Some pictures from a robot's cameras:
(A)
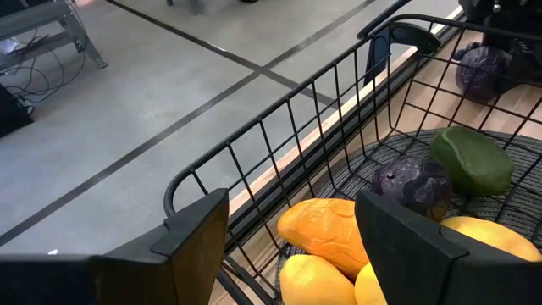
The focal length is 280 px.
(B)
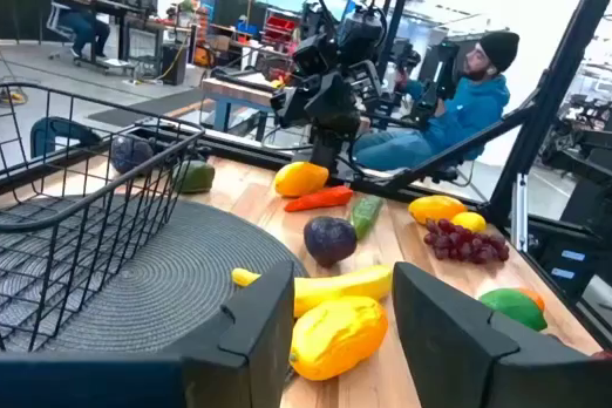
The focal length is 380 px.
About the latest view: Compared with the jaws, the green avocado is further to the right in the image.
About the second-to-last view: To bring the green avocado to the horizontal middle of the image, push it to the left.
